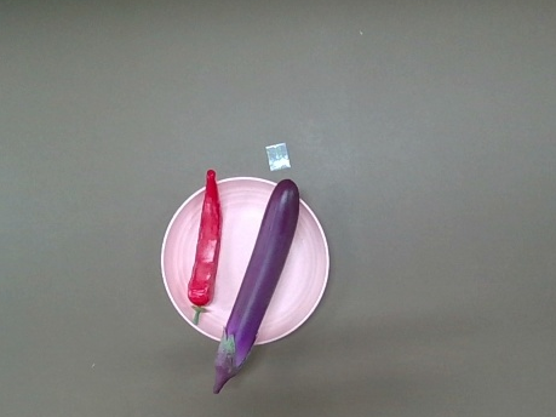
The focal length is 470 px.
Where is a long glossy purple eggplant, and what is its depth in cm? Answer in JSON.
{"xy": [282, 210], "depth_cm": 52.7}
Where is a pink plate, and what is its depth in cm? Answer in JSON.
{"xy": [245, 195], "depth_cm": 55.8}
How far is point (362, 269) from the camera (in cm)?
57.2
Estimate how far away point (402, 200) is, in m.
0.56
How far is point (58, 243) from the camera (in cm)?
58.1
